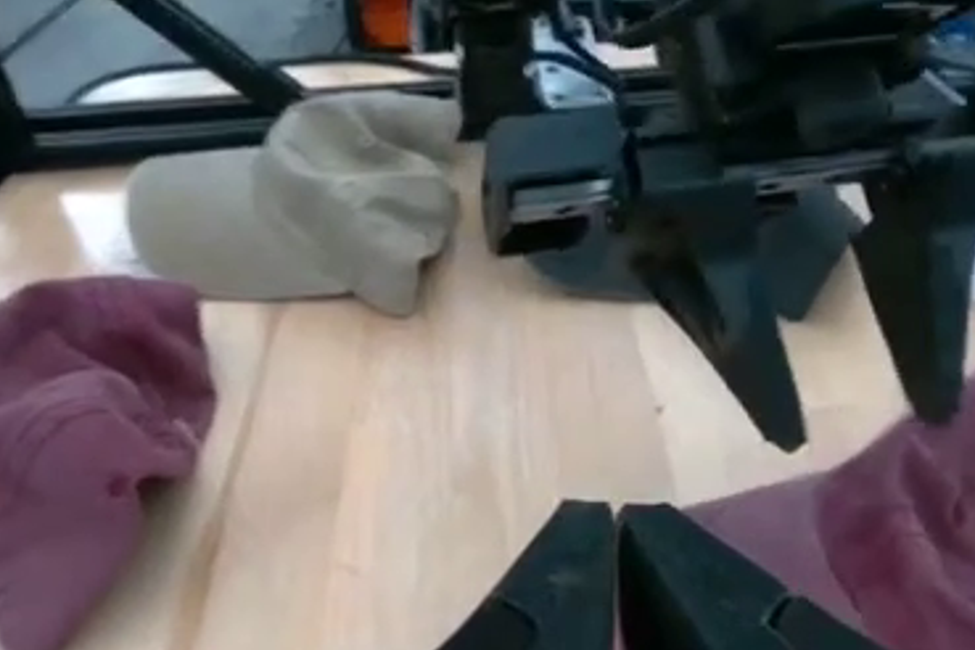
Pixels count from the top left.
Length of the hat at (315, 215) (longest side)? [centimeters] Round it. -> 18 centimetres.
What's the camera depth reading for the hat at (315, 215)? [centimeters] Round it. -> 45 centimetres.
